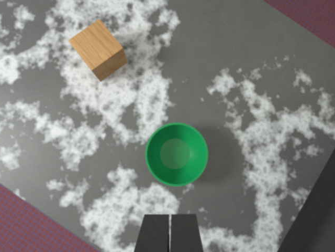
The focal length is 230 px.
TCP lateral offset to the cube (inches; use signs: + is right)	-4
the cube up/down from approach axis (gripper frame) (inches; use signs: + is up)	5
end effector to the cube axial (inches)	10
